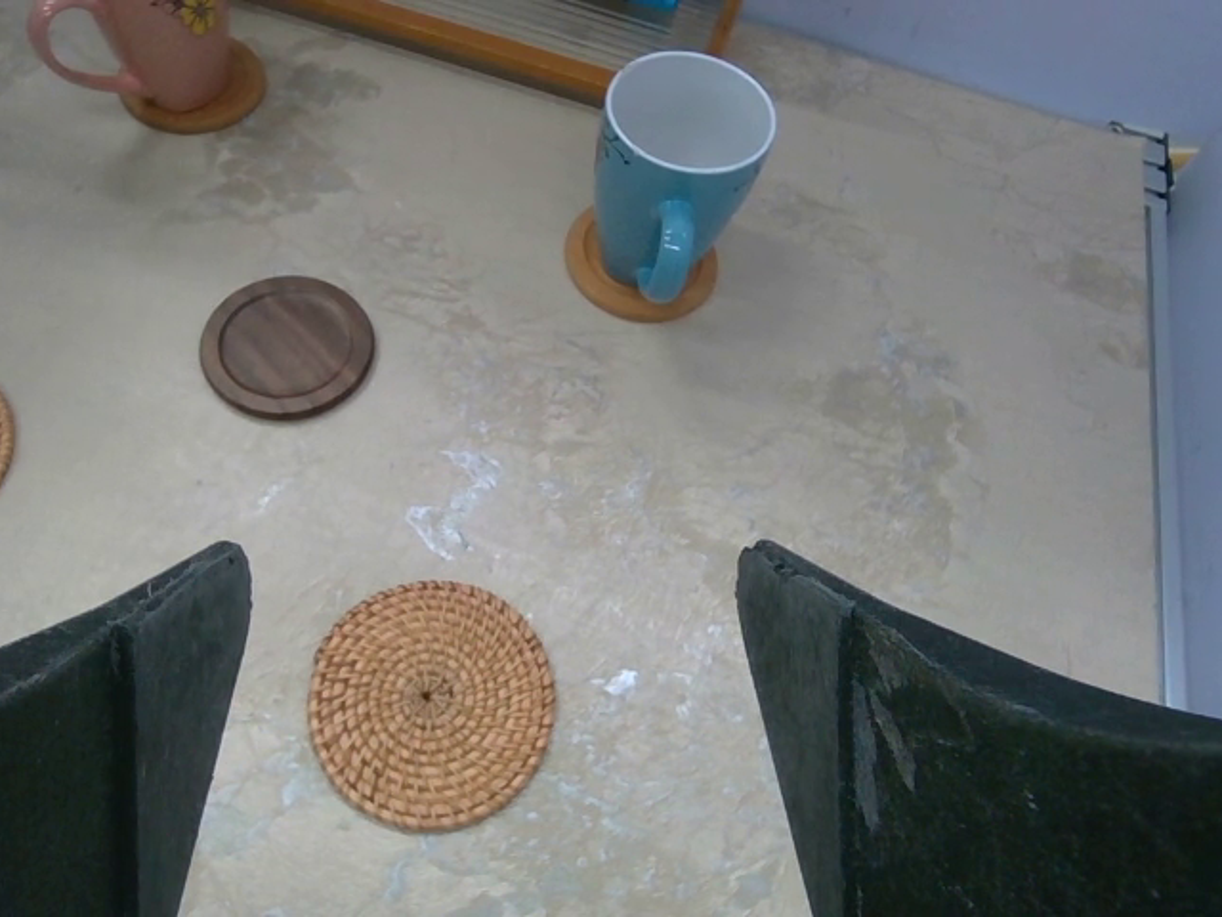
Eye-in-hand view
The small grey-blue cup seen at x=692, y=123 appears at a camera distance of 42.4 centimeters.
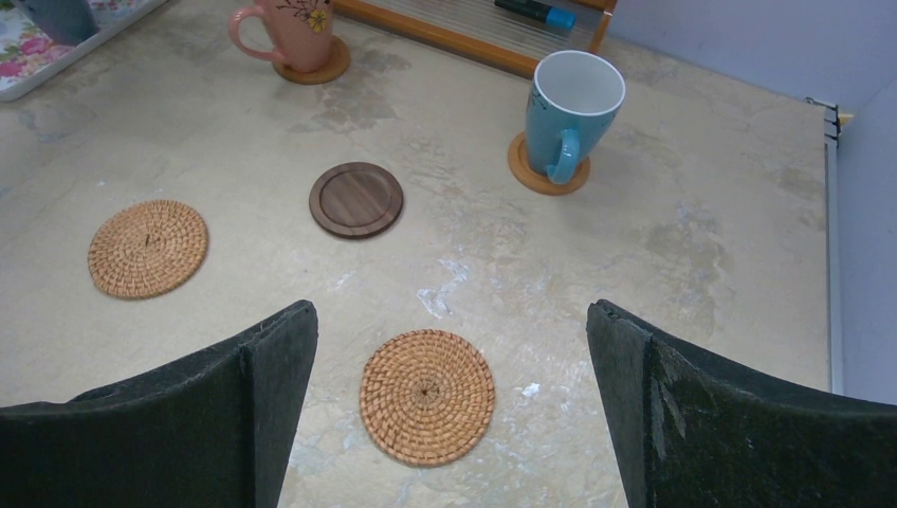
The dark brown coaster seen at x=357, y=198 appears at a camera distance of 44.6 centimeters.
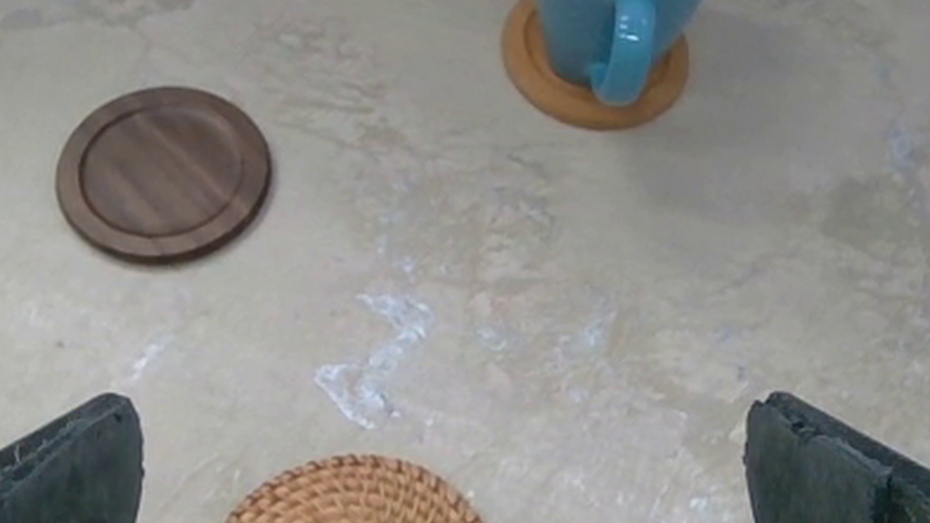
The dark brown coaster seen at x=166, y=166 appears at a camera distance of 44.0 centimeters.
